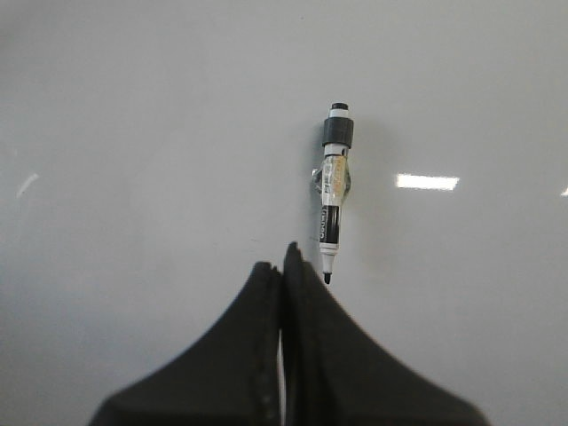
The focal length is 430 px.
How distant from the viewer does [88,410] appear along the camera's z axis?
357 millimetres

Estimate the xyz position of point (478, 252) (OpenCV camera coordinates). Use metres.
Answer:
(0.159, 0.048, 0.359)

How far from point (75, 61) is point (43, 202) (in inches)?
4.67

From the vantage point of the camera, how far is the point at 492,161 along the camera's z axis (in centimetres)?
36.4

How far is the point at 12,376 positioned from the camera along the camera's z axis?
35.9 cm

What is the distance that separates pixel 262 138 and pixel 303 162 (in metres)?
0.040

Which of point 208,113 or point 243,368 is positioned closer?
point 243,368

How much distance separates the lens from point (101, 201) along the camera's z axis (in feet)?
1.169

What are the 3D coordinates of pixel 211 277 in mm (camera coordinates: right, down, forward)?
(-60, 69, 357)

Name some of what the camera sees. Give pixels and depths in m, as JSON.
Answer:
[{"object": "black-and-white marker", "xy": [334, 195], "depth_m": 0.333}]

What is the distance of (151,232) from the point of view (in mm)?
357

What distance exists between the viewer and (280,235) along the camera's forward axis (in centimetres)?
35.8

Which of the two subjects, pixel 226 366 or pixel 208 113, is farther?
pixel 208 113

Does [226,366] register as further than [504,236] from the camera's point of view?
No

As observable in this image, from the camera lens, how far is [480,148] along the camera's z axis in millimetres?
365

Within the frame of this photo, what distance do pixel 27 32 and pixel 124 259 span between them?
0.204m

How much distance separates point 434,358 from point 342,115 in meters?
0.208

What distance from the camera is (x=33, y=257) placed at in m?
0.359
